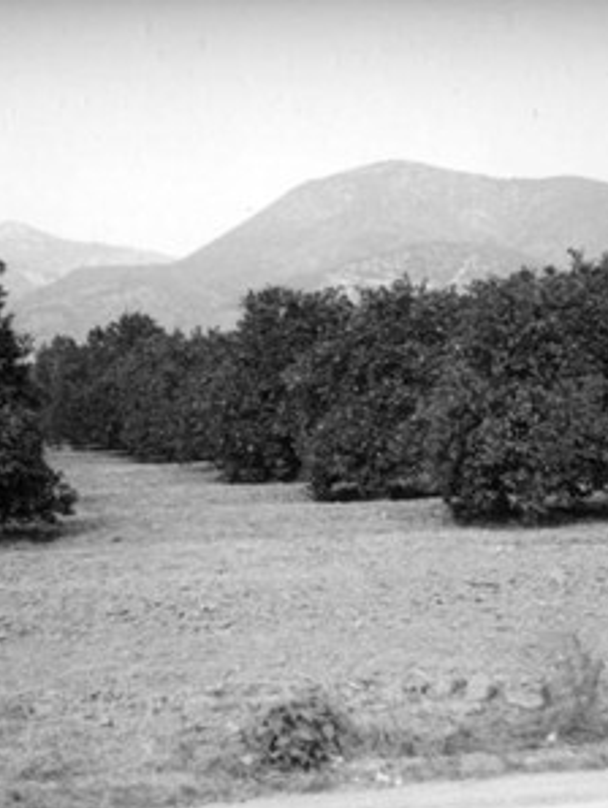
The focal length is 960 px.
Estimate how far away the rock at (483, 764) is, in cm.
583.2
